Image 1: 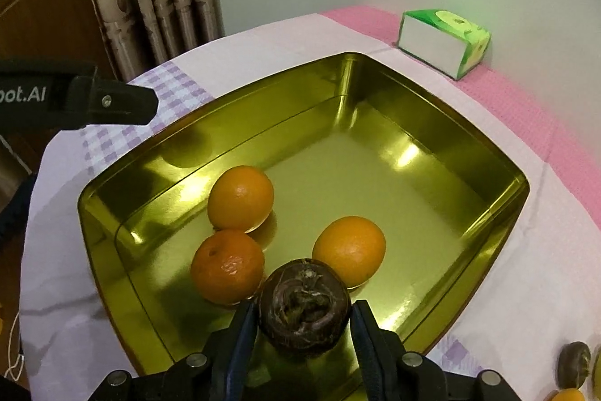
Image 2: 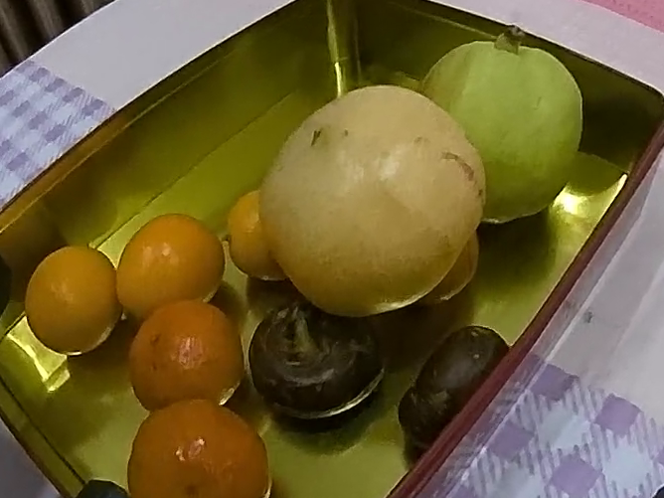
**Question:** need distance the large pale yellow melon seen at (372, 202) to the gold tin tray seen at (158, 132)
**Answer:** 5.3 inches

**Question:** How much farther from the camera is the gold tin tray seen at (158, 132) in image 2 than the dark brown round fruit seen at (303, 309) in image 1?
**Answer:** 5.0 inches

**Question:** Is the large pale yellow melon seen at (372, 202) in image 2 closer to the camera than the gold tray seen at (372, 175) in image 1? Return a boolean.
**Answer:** True

